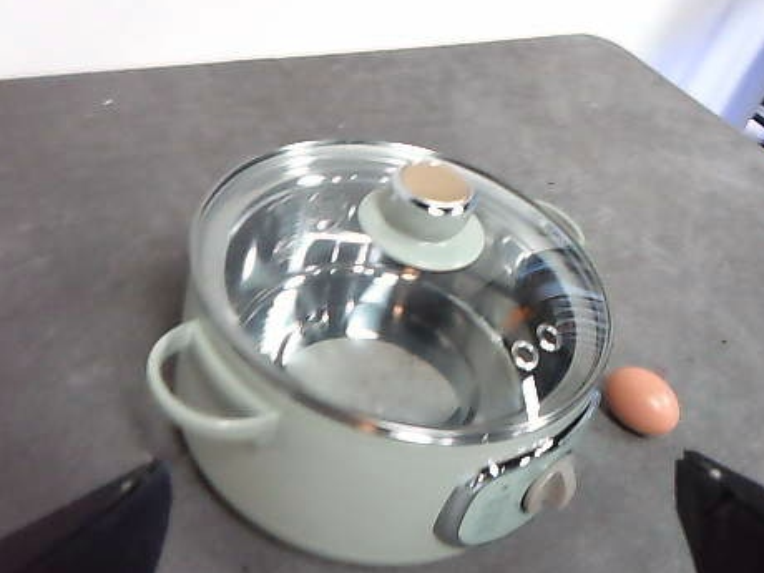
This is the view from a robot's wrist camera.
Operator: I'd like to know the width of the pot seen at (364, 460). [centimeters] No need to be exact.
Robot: 22 centimeters
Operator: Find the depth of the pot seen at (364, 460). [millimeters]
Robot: 346 millimeters
